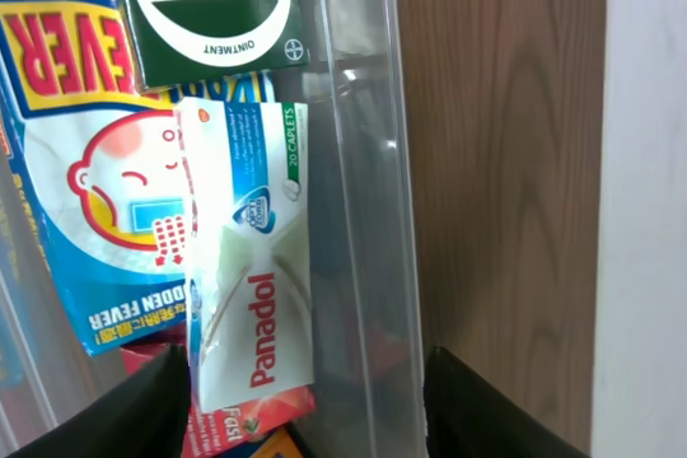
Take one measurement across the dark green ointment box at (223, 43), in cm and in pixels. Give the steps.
Actual span ≈ 6.2 cm
Opposite edges: (131, 43), (304, 43)
Span in pixels = 304 − 131 = 173 px
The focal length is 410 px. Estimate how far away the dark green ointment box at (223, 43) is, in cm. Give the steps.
Distance from the camera = focal length × actual span ÷ span in pixels = 410 × 6.2 ÷ 173 = 14.7 cm
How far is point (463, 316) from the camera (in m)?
0.330
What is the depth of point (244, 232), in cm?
15.9
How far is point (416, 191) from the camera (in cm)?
28.0
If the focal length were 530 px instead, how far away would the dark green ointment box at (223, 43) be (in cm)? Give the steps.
Distance from the camera = focal length × actual span ÷ span in pixels = 530 × 6.2 ÷ 173 = 19.0 cm
